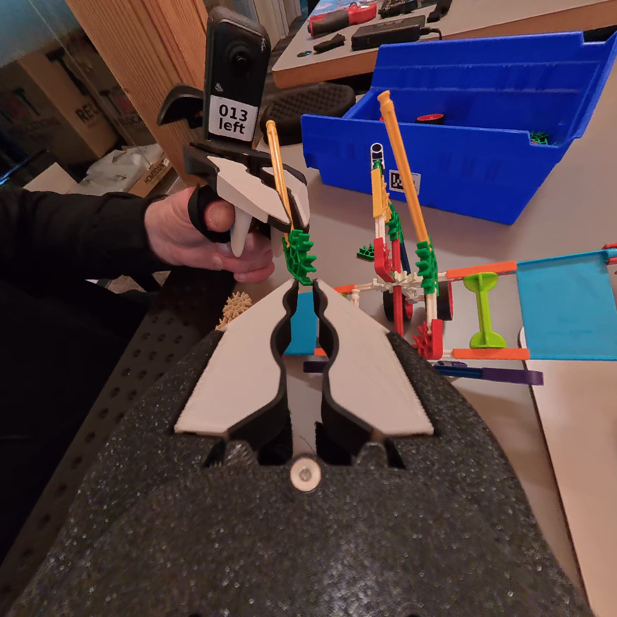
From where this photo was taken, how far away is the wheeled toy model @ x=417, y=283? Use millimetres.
roughly 172 millimetres
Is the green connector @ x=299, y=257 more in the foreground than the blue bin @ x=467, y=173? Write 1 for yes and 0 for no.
1
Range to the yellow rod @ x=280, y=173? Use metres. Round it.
roughly 0.16 metres
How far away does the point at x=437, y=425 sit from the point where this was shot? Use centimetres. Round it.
roughly 6 centimetres
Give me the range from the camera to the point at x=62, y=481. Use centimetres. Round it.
roughly 23 centimetres
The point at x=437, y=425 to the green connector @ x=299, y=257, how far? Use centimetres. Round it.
roughly 10 centimetres
